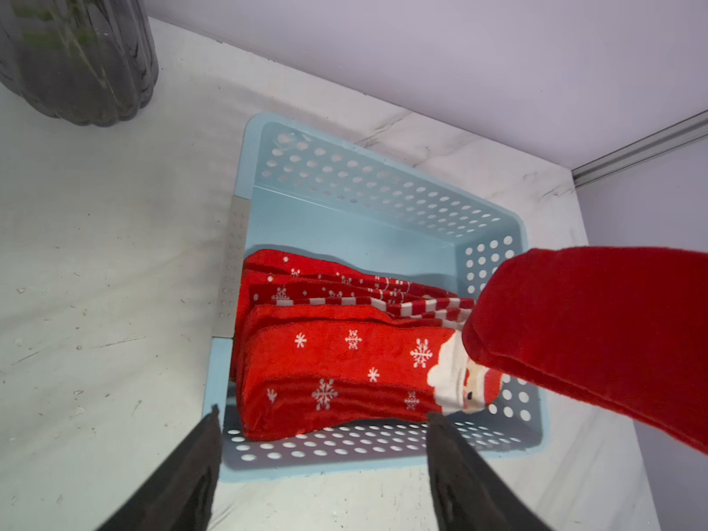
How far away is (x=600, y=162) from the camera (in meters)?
0.631

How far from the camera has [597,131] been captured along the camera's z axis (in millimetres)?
544

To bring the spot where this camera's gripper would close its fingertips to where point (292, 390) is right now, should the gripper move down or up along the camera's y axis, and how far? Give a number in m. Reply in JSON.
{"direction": "down", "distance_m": 0.040}

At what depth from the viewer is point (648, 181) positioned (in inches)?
23.20

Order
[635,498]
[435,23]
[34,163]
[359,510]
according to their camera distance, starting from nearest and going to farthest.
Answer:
1. [34,163]
2. [359,510]
3. [435,23]
4. [635,498]

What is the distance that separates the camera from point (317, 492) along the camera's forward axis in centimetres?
24.7

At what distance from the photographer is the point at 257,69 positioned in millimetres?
303

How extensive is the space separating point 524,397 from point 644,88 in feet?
1.506

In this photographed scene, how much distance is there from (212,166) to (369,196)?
0.147 m

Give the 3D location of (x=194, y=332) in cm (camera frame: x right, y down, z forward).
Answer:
(-12.4, 4.9, 22.2)

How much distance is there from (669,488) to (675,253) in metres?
0.634

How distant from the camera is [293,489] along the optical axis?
23.7cm

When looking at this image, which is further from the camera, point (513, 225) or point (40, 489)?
point (513, 225)

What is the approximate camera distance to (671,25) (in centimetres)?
36.7

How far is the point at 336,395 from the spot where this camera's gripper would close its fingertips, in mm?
158

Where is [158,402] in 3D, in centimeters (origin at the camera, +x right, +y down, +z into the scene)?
(-13.9, 9.1, 20.1)

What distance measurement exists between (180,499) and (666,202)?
0.788 m

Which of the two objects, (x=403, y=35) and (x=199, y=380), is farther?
(x=403, y=35)

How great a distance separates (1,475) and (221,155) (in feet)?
0.811

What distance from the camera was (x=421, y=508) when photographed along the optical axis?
0.967 feet

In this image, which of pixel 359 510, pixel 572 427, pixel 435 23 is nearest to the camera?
pixel 359 510

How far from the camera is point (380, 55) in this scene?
350mm

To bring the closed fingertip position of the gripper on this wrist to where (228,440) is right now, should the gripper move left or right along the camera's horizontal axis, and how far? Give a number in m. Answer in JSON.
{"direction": "left", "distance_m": 0.073}

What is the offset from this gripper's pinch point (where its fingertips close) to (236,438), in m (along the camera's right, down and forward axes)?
(-0.069, 0.056, 0.094)

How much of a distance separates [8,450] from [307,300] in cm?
20.0

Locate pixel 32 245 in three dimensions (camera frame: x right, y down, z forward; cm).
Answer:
(-21.6, -1.3, 18.1)

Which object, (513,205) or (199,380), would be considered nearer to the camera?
(199,380)
